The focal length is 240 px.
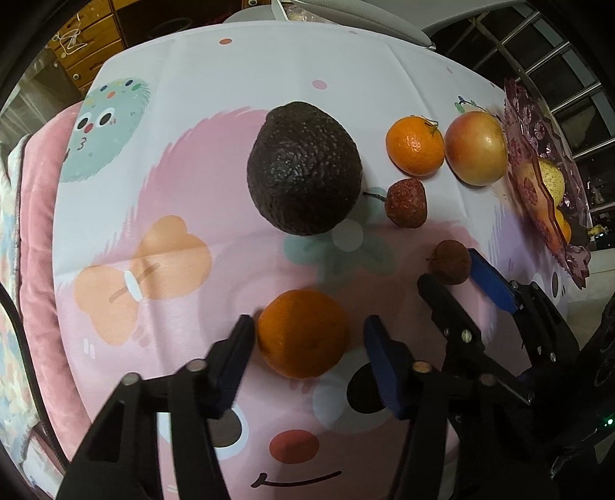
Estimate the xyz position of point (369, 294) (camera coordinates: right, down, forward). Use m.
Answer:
(0.040, 0.021, 0.145)

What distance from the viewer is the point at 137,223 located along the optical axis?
4.80 inches

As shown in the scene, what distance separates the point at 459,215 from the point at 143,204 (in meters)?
0.24

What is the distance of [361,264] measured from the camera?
0.15 metres

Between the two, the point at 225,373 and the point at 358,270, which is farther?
the point at 358,270

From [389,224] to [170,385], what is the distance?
152mm

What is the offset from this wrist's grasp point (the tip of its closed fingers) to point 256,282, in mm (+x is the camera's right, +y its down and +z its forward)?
(-28, -22, 2)

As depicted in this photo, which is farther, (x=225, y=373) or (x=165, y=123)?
(x=165, y=123)

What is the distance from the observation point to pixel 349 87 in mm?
162

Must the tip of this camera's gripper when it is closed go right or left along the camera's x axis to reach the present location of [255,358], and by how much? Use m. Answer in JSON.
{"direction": "left", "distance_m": 0.029}

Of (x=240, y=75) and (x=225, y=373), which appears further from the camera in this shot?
(x=240, y=75)

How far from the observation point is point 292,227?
105 mm

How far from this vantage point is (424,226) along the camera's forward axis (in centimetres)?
15.9

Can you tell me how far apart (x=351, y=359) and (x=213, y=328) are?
0.09 m

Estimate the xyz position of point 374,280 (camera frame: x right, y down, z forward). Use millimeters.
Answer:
(43, 13, 146)

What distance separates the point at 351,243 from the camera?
14.6cm

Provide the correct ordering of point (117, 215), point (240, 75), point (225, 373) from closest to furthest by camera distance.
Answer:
point (225, 373) → point (117, 215) → point (240, 75)

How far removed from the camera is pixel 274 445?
0.404 feet

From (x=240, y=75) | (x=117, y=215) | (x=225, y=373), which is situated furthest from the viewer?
(x=240, y=75)

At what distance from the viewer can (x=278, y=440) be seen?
124mm

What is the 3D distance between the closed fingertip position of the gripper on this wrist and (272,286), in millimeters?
28

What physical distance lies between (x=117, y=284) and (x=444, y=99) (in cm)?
35.0

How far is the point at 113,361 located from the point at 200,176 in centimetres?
13.8

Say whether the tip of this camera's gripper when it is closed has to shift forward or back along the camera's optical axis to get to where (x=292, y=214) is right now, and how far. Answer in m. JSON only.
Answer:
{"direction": "back", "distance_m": 0.032}

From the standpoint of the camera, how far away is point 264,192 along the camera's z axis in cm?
9.6

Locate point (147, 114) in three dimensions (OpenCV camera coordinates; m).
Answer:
(-0.124, -0.115, 0.128)

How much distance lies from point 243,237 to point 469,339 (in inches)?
5.48
